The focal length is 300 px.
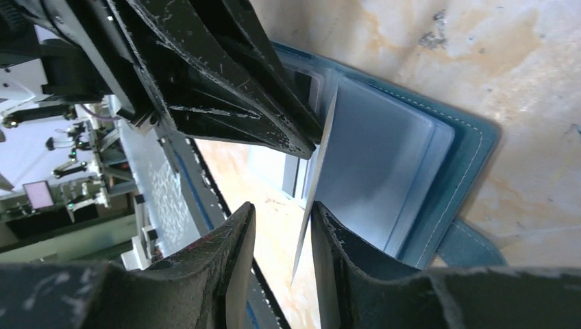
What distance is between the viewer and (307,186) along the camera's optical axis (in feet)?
0.63

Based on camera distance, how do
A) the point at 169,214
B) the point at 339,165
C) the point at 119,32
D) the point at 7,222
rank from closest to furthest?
the point at 119,32, the point at 339,165, the point at 169,214, the point at 7,222

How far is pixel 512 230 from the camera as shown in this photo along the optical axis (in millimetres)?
107

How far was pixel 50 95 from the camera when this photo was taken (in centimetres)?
40.0

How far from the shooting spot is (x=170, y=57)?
13.3 centimetres

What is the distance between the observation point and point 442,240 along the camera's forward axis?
0.13 m

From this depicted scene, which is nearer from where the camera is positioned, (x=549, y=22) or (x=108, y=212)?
(x=549, y=22)

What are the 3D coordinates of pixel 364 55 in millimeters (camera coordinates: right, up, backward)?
(35, 53, -141)

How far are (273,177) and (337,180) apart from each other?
0.225ft

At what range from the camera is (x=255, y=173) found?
9.73 inches

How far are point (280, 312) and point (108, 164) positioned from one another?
11.100 feet

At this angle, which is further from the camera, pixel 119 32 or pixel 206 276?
pixel 119 32

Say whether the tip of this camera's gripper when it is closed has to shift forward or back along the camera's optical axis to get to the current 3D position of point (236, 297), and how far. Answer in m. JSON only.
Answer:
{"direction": "back", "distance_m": 0.057}

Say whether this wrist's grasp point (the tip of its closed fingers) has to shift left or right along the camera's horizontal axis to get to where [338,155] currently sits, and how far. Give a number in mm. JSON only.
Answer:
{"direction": "right", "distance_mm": 30}

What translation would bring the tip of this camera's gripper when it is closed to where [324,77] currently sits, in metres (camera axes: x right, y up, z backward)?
(0.022, 0.068, -0.008)

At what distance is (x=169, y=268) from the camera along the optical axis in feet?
0.23

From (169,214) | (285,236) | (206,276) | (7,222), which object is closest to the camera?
(206,276)

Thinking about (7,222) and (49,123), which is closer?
(49,123)

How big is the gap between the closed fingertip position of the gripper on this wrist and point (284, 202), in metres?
0.09

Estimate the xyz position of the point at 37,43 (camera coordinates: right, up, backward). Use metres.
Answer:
(-0.170, 0.083, -0.197)

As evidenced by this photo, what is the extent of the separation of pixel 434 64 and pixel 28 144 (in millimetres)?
4297

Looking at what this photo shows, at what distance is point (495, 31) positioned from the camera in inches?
3.83

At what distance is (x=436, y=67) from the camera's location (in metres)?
0.12

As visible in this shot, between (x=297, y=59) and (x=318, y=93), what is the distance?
2.7cm

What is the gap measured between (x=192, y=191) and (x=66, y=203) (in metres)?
3.77

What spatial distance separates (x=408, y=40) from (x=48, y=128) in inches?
167.83

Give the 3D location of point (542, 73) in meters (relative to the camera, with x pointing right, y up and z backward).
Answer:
(0.077, 0.029, -0.090)
